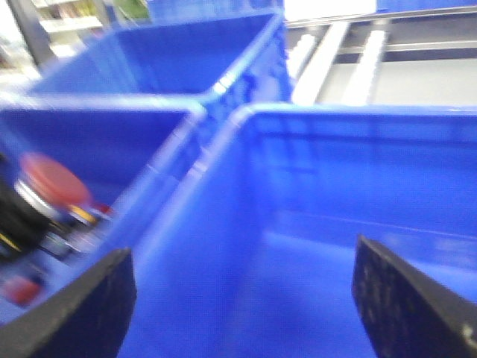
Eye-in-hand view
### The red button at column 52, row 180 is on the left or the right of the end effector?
left

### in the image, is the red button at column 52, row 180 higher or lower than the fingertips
higher

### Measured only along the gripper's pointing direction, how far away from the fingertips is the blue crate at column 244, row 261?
261 mm

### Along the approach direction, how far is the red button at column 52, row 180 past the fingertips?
103 mm

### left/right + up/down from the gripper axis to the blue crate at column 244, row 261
right by 4 mm; down by 175 mm

